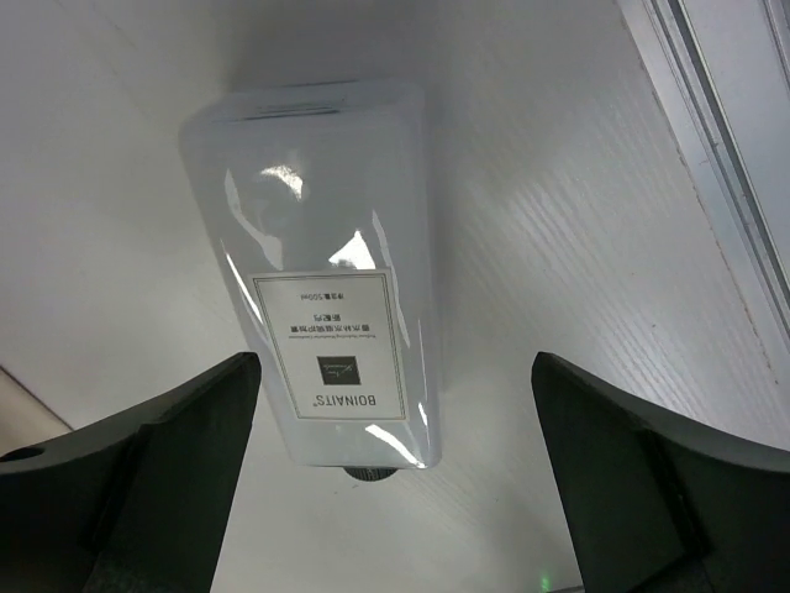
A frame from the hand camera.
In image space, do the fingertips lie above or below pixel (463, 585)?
Above
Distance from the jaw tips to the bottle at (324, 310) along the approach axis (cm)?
2.4 centimetres
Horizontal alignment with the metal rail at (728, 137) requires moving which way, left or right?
Right
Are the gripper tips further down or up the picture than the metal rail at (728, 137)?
Down
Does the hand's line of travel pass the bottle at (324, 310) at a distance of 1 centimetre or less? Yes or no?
No
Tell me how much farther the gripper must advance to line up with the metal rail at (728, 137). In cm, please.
7.0 centimetres
